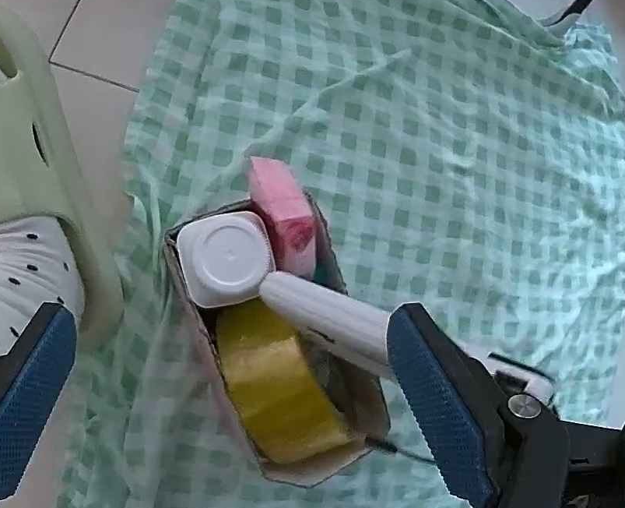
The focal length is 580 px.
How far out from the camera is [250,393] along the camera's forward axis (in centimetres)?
26.9

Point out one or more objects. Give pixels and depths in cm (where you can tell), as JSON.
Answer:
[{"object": "yellow tape", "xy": [279, 393], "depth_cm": 26.8}, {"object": "white jar", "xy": [225, 258], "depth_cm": 25.0}, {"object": "box", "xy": [362, 425]}, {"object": "green cloth", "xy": [428, 89], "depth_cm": 46.2}]

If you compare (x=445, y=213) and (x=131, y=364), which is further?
(x=445, y=213)

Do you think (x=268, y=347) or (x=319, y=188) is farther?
(x=319, y=188)

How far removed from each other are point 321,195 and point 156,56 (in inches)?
7.35

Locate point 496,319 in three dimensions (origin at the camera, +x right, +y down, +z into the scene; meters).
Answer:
(0.190, 0.070, 0.476)

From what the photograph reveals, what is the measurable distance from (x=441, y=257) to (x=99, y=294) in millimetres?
304

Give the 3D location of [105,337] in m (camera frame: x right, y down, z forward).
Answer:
(-0.156, 0.068, 0.349)

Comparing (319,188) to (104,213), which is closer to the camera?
(104,213)

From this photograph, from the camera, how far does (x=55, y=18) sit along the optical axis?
0.35m

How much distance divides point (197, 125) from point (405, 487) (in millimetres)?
387

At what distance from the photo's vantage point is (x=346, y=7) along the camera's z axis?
17.16 inches

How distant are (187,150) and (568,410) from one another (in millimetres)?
520

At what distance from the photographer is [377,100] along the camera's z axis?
1.433 feet

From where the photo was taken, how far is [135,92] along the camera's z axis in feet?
1.23

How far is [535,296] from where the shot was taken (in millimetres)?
497

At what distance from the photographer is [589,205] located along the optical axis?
53.7 centimetres

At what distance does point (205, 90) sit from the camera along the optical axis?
0.39 meters
